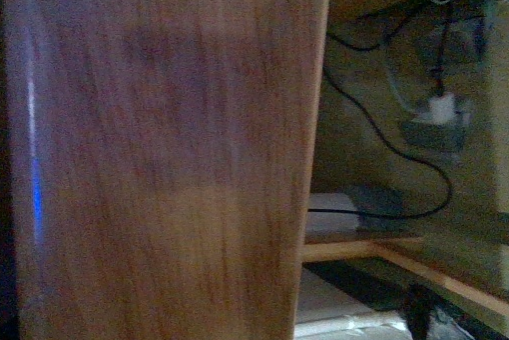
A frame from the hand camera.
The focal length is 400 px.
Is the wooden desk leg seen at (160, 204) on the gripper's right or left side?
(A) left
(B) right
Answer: (A)
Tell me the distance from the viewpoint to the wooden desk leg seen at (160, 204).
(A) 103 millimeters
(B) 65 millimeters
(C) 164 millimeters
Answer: (B)
